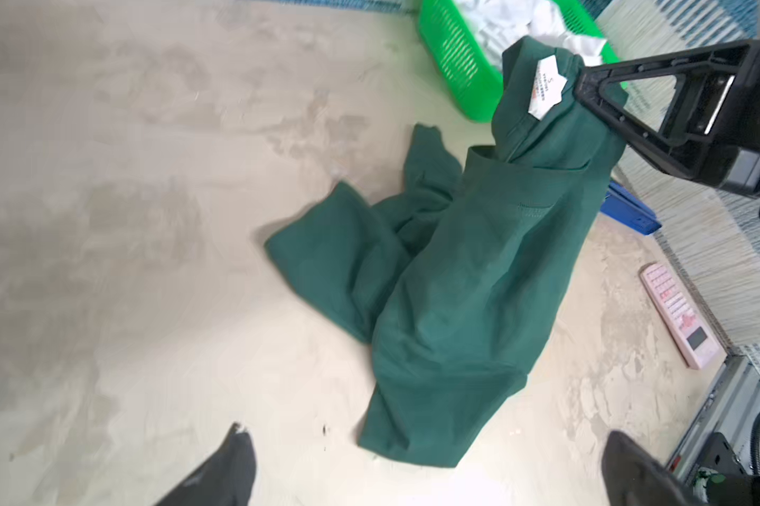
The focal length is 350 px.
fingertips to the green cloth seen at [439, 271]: 18.2 cm
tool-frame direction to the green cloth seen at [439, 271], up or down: down
